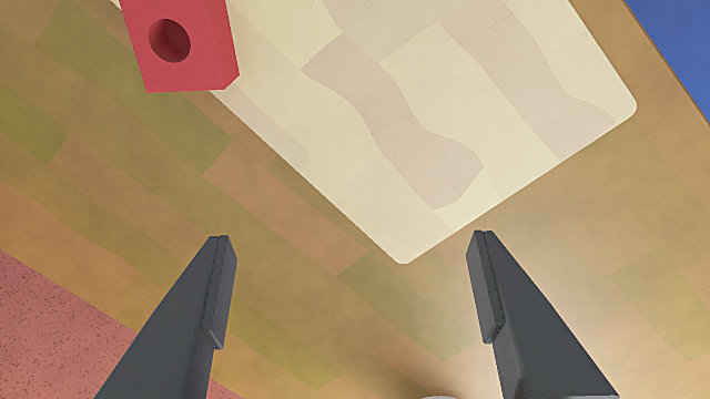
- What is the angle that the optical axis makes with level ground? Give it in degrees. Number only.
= 59
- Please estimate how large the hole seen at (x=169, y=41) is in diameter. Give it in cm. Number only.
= 2.9
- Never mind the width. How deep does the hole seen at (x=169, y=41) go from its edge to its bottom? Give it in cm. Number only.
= 2.7
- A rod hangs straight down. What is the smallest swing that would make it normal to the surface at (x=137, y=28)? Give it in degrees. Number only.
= 0
